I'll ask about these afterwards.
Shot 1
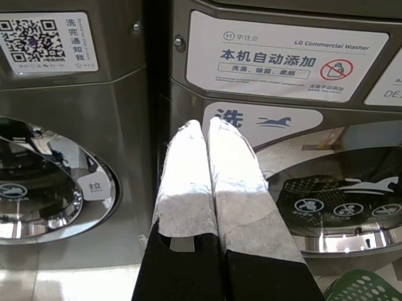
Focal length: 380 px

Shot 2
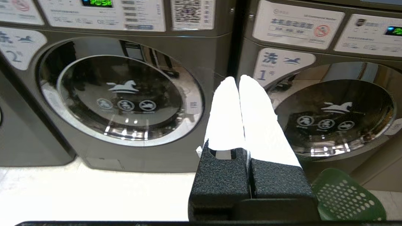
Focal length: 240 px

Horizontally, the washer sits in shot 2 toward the left.
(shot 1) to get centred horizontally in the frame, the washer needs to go left.
